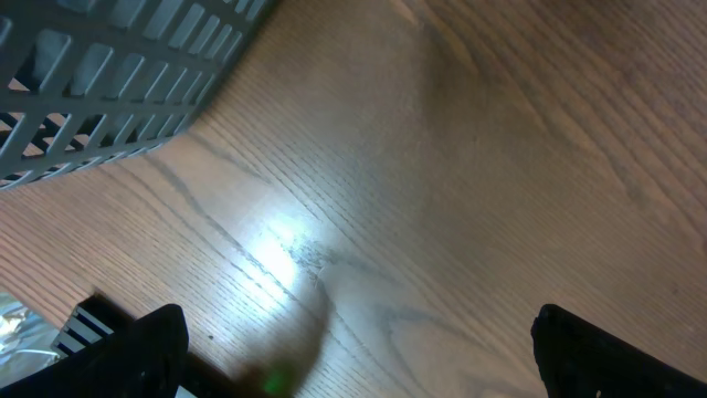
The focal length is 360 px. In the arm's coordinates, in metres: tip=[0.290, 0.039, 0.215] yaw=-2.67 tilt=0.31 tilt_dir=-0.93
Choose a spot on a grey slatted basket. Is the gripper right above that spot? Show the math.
Grey slatted basket: pixel (112, 77)
Going straight down, the gripper lands at: (368, 199)
Error right in the image ≈ -0.121 m
Error up in the image ≈ 0.078 m
Image right, in the arm's axes = (cos(yaw), sin(yaw)) = (cos(-2.67), sin(-2.67)) = (-0.891, -0.454)
Image up, in the arm's axes = (-sin(yaw), cos(yaw)) = (0.454, -0.891)
Move = error right × image right + error up × image up = -0.121 × (-0.891, -0.454) + 0.078 × (0.454, -0.891) = (0.143, -0.015) m
Goal = tip + move = (0.290, 0.039) + (0.143, -0.015) = (0.433, 0.024) m
Distance to move = √(0.143² + (-0.015)²) = 0.144 m
Lined up (within 0.02 m)? 0.144 ≥ 0.02, so no
